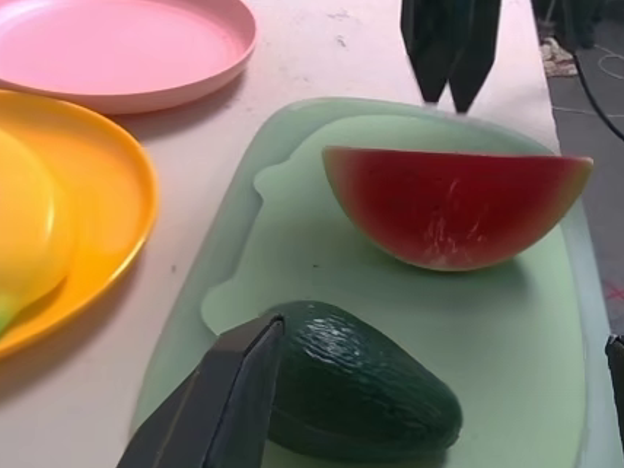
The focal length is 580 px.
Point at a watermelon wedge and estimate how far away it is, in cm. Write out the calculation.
Location: (442, 210)
Edges: (342, 206), (562, 216)
Apparent size = sqrt((562 - 342)^2 + (216 - 206)^2) = 220 px
True size ≈ 11.2 cm
Depth = focal length * true size / apparent size = 580 * 11.2 / 220 = 29.5 cm
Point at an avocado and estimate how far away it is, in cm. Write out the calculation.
Location: (357, 400)
Edges: (364, 461), (366, 324)
Apparent size = sqrt((366 - 364)^2 + (461 - 324)^2) = 137 px
True size ≈ 4.9 cm
Depth = focal length * true size / apparent size = 580 * 4.9 / 137 = 20.7 cm
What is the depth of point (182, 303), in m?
0.273
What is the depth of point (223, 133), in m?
0.367
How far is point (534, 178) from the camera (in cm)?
27.3
